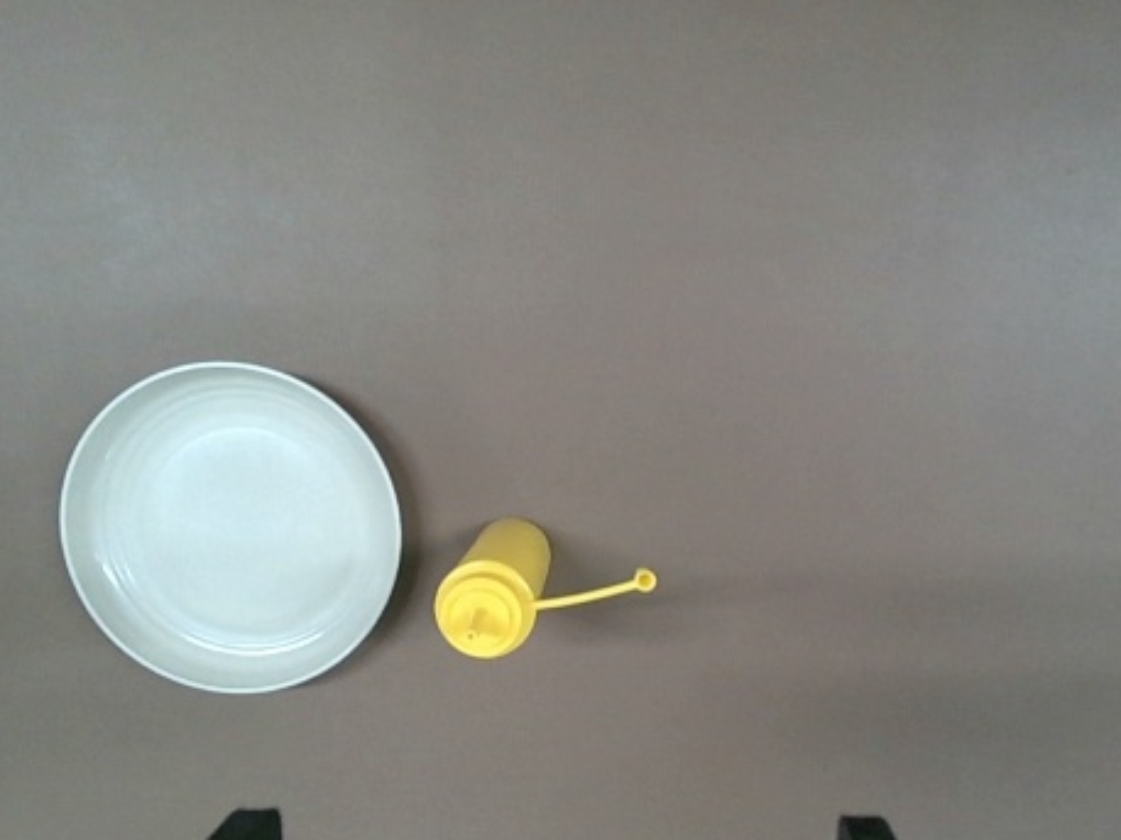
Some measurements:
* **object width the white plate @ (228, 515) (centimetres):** 20
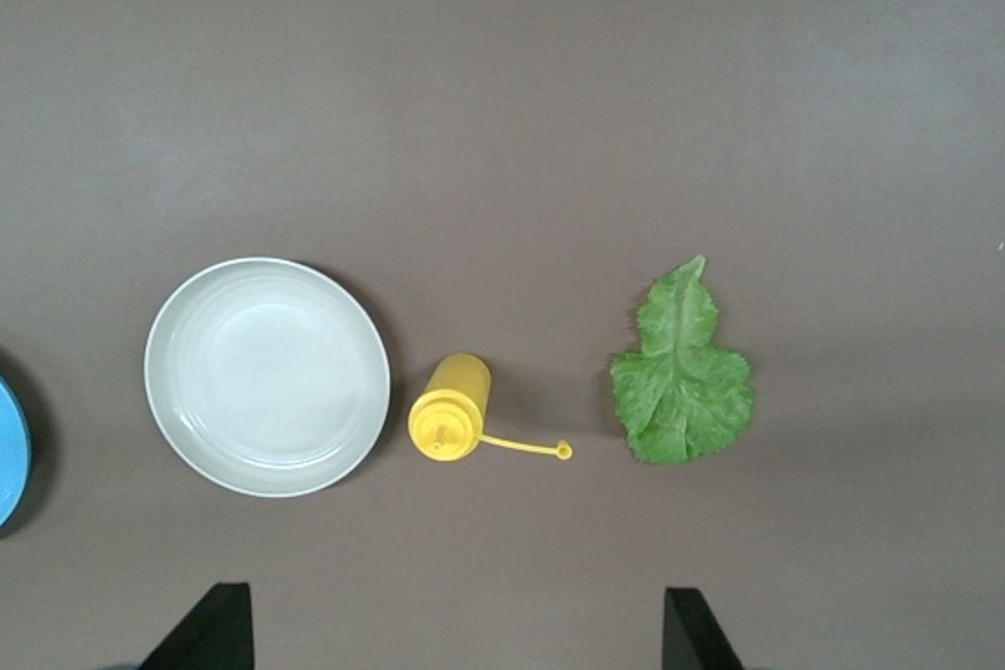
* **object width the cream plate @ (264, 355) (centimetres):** 20
